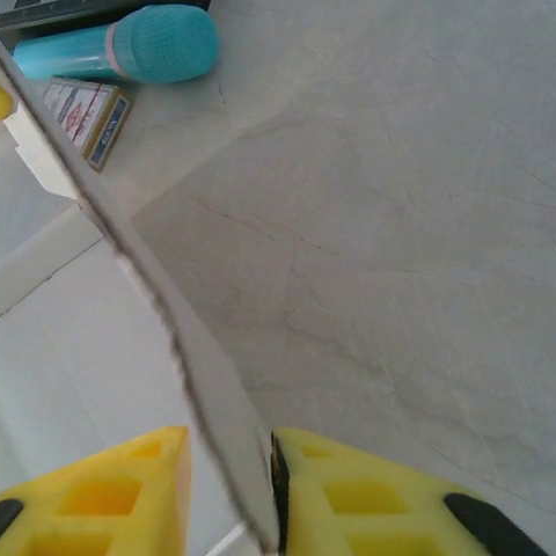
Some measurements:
The horizontal and vertical correction to target the box @ column 90, row 110 is 0.096 meters left and 0.038 meters up.
Counting only the direction the gripper points, the box @ column 90, row 110 is ahead of the jaw tips by 0.270 meters.
